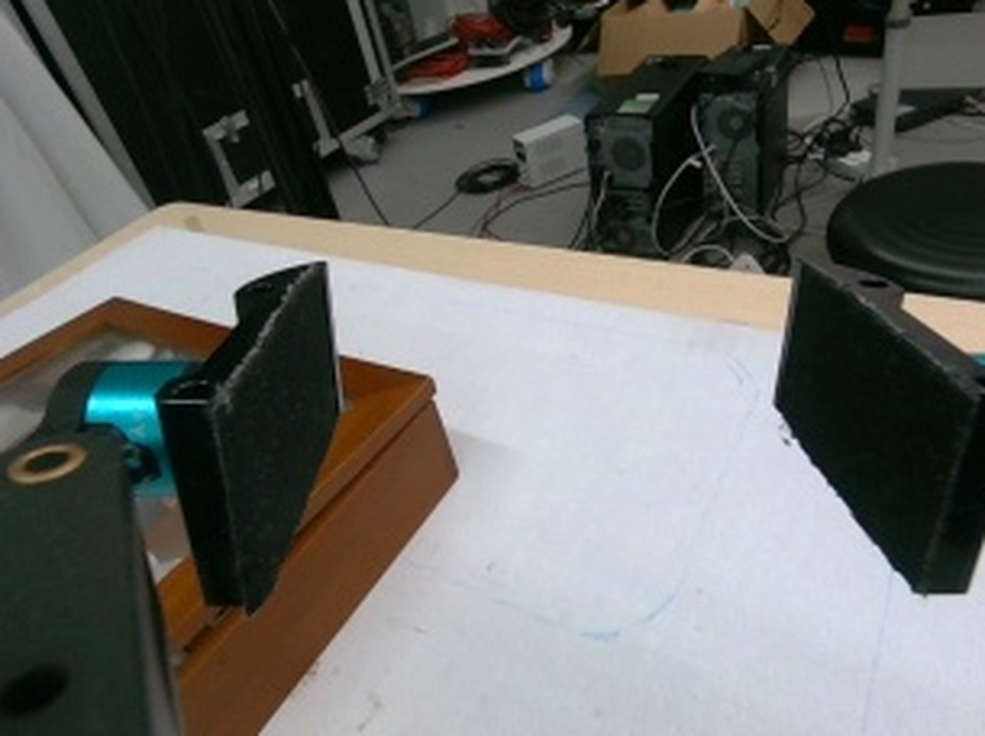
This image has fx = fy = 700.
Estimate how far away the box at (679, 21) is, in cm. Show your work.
Physical size ≈ 67.1 cm
Endpoints: (602, 35), (799, 0)
Size in pixels = √((799 − 602)² + (35 − 0)²) = 200 px
Depth = focal length × physical size ÷ size in pixels = 700 × 67.1 ÷ 200 = 234.8 cm
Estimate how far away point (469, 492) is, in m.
0.337
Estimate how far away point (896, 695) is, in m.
0.231
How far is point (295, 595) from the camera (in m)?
0.265
